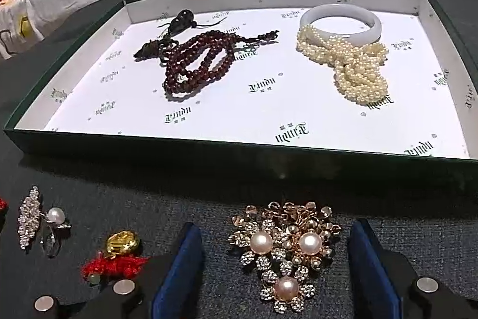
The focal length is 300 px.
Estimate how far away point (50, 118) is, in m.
0.206
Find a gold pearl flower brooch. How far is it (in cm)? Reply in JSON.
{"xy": [289, 238], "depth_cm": 12.1}
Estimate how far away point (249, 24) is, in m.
0.249
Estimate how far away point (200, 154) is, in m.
0.125
